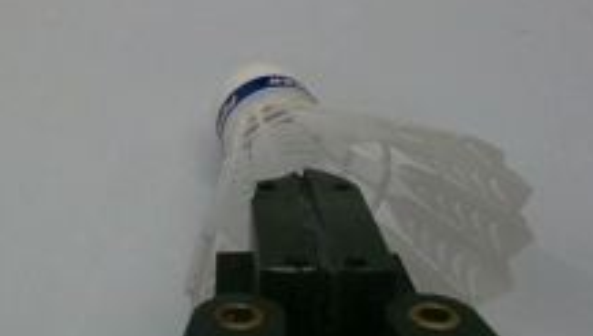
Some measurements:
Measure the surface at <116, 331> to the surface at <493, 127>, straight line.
roughly 4.7 in

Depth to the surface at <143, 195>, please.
5.9 in.

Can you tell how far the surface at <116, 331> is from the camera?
I'd estimate 4.9 in.

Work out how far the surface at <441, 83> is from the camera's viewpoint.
The surface at <441, 83> sits about 7.5 in away.

